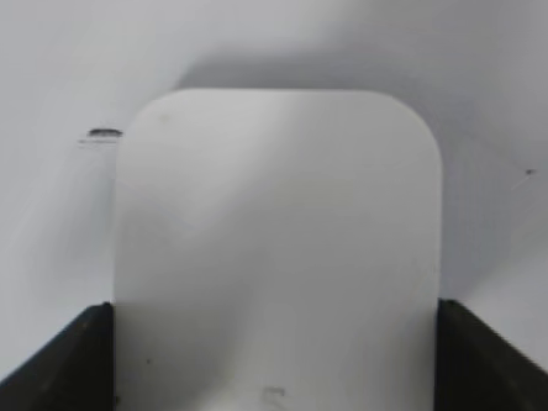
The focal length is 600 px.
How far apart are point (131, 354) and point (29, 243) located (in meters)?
0.057

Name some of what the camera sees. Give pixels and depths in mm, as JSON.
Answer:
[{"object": "eraser", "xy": [274, 300], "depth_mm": 113}]

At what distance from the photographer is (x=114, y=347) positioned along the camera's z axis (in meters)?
0.110

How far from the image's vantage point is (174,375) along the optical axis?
114mm

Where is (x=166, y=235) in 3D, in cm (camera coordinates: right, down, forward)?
(-2.1, 0.6, 11.5)

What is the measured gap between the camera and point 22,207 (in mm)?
154

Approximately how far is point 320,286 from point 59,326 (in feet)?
0.262

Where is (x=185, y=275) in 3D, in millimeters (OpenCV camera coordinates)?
(-17, 13, 114)

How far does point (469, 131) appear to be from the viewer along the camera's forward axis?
14.8 centimetres

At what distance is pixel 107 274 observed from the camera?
6.11 inches

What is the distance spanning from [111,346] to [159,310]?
11 mm

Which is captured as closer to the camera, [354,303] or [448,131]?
[354,303]

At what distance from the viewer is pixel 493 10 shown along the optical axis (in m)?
0.146

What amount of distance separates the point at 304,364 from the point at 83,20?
0.097 metres

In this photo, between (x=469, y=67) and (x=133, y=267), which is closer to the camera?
(x=133, y=267)

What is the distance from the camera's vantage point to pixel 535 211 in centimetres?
15.0

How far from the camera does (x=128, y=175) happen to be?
11.6 centimetres
